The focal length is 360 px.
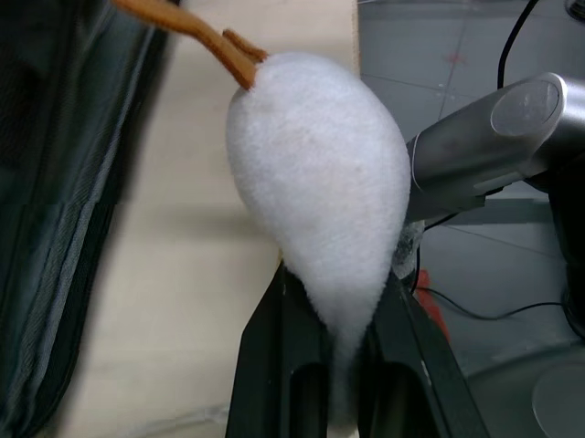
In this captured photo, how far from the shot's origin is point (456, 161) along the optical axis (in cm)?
30.6

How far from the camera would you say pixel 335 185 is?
63mm

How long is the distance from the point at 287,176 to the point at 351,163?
0.45 inches

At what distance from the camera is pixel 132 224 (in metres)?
0.138

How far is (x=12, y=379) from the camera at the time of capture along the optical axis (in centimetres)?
11.4

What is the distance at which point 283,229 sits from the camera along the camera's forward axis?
0.217 ft

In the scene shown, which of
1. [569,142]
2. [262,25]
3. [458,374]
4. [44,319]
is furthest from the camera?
[569,142]

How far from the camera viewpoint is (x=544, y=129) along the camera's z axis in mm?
276

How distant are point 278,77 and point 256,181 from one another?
20 millimetres

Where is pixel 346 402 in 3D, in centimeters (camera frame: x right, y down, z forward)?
(1.0, 3.5, 6.8)

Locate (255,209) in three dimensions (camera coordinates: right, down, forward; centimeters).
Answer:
(-0.7, -0.2, 6.9)

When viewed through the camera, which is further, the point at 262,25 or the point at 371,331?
the point at 262,25

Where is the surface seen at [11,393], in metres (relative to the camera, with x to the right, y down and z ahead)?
(-0.089, 0.056, 0.112)

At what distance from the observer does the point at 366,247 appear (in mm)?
63

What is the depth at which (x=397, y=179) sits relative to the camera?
6.7 cm

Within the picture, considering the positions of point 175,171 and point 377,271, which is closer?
point 377,271

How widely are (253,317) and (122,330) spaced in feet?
0.254

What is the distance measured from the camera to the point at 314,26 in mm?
176

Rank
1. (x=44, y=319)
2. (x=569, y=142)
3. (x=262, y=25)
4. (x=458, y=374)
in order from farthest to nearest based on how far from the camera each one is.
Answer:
(x=569, y=142) > (x=262, y=25) > (x=44, y=319) > (x=458, y=374)

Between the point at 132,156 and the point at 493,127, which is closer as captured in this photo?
the point at 132,156

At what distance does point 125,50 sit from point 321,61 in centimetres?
14.1

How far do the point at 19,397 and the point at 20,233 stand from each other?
0.194 ft
